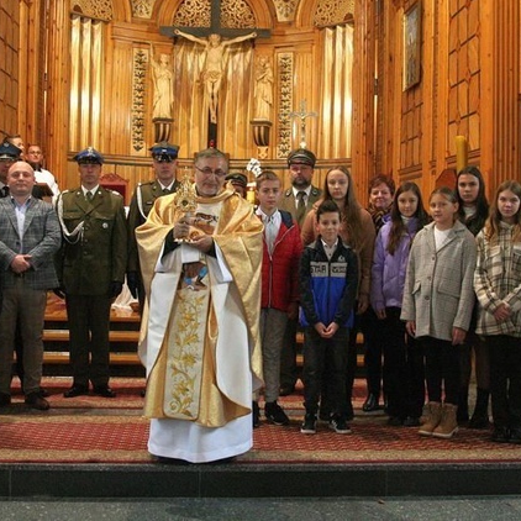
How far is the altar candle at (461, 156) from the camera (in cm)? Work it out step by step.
Endpoints: (460, 135), (461, 170)
Physical size ≈ 33.8 cm
Apparent size = sqrt((461 - 460)^2 + (170 - 135)^2) = 35 px
Focal length ≈ 850 px
Depth = focal length * physical size / apparent size = 850 * 33.8 / 35 = 820.9 cm
